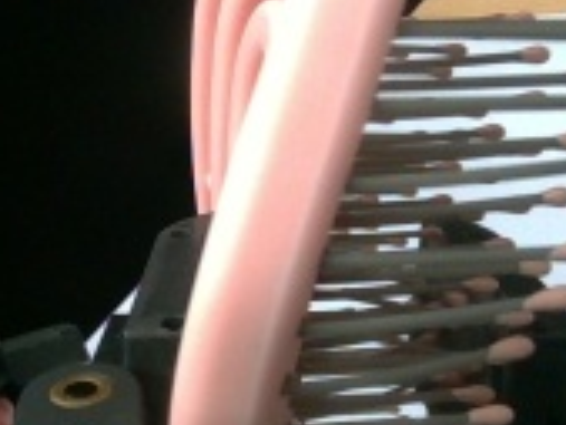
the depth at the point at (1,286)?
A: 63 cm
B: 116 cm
B: 116 cm

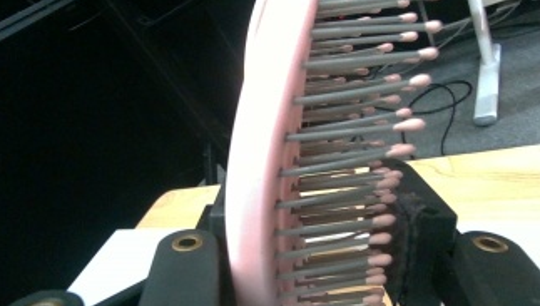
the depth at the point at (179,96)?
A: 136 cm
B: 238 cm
A: 136 cm

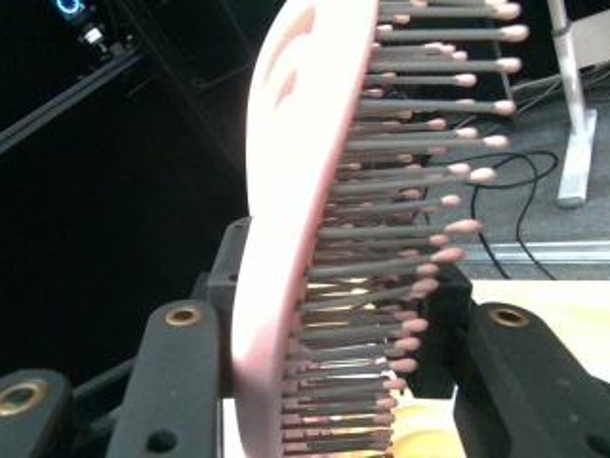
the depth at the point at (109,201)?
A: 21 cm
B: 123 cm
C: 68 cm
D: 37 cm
B: 123 cm

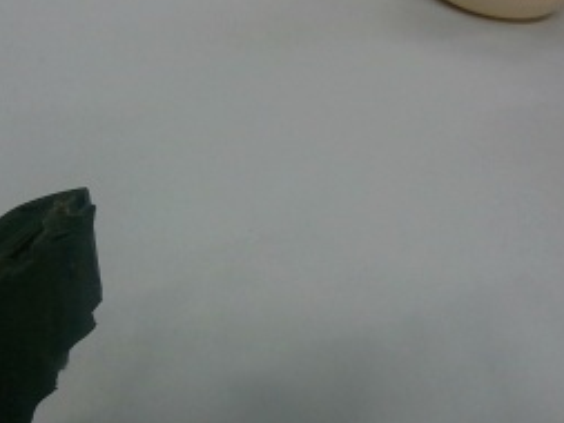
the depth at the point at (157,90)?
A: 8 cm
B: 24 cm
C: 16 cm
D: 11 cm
B: 24 cm

